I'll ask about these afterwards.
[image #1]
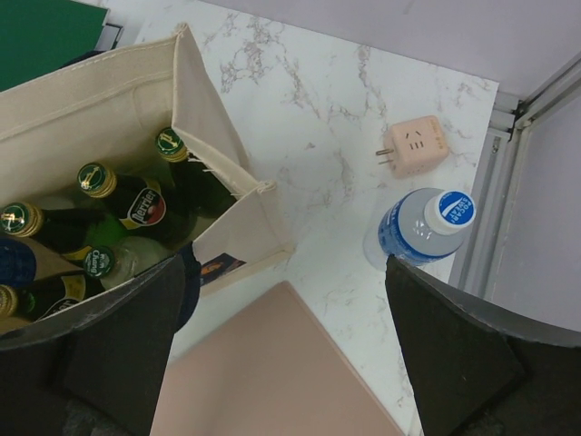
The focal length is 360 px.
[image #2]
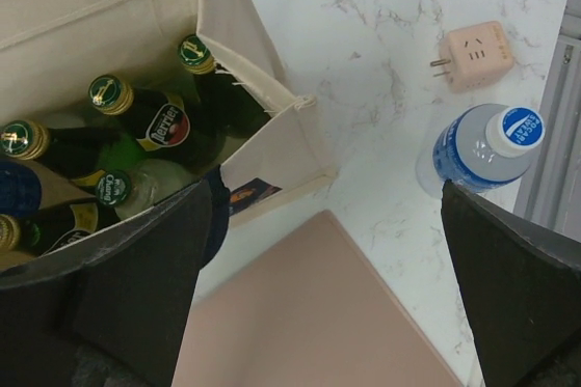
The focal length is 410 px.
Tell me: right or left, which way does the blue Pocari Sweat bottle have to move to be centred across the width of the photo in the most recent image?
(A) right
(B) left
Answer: B
